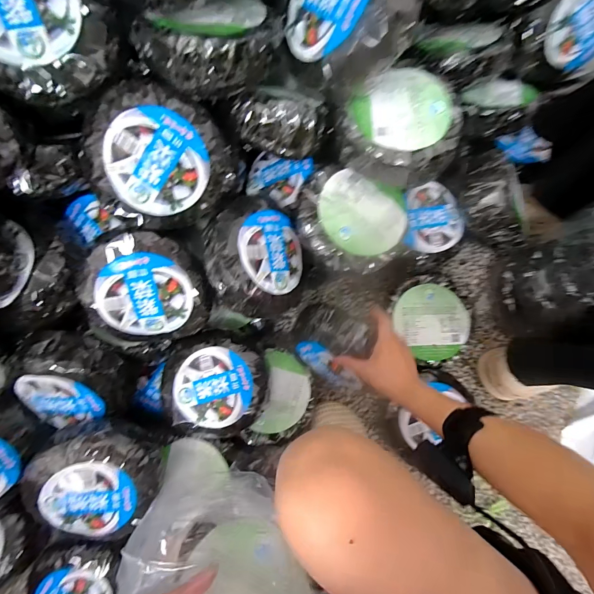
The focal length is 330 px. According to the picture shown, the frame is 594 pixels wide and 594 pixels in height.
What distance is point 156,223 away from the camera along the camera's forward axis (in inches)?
19.07

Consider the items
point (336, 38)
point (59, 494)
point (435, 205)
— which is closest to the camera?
point (336, 38)

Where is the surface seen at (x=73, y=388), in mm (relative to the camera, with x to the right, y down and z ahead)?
(-345, 141, 509)

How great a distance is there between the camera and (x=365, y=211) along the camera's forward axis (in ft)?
1.792

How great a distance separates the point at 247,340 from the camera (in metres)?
0.589

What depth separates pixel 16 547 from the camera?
58.8cm

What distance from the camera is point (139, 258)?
0.472m

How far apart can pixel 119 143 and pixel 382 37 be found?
1.176 ft

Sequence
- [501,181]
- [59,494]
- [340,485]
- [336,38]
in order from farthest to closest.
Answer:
[501,181]
[59,494]
[336,38]
[340,485]

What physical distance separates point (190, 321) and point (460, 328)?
512 millimetres

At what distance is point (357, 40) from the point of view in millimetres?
415

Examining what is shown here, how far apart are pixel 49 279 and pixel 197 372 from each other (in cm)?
26.1

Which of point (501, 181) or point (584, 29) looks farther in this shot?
point (584, 29)

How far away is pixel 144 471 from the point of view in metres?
0.517

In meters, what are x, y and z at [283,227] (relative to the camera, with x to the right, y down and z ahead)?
(-0.023, -0.112, 0.547)

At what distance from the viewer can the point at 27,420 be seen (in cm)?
53.3

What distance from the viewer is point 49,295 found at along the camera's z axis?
0.507 m

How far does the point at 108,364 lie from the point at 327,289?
0.453 m

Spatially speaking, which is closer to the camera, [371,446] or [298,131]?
[371,446]

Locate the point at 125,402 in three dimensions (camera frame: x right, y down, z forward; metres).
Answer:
(-0.293, 0.181, 0.561)

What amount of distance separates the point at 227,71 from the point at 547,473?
0.551 metres

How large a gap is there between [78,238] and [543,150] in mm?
941

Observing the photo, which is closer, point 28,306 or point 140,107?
point 140,107
